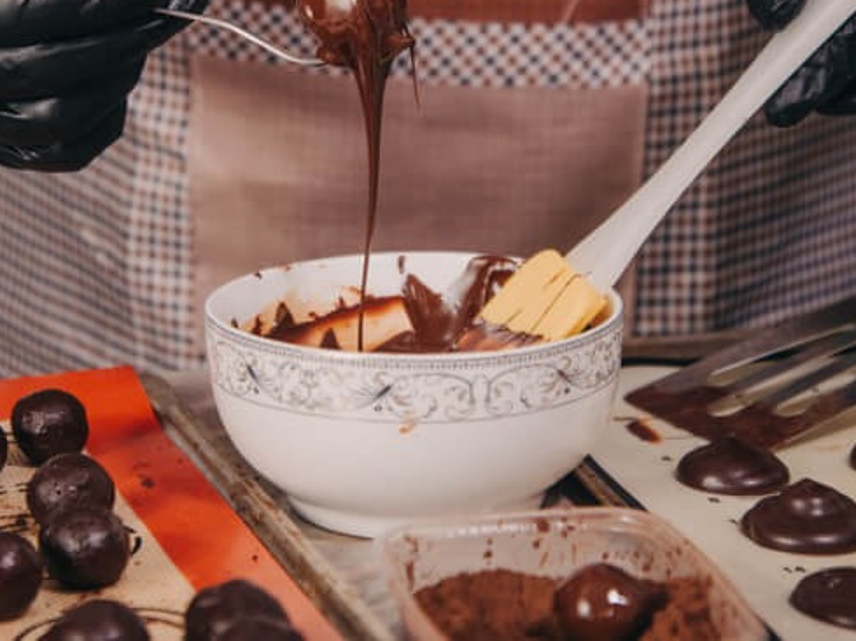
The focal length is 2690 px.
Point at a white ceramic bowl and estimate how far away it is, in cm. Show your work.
Location: (401, 403)
Edges: (212, 375), (601, 431)
Span in the image = √((601 − 212)² + (431 − 375)²) = 393 px
Physical span ≈ 12.3 cm
Distance = focal length × physical span ÷ span in the image = 2690 × 12.3 ÷ 393 = 84.2 cm
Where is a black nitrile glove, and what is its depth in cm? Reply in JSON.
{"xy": [9, 6], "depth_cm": 87.0}
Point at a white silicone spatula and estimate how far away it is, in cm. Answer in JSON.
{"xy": [827, 6], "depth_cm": 92.1}
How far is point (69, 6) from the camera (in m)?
0.87
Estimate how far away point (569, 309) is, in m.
0.89
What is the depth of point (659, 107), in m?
1.10
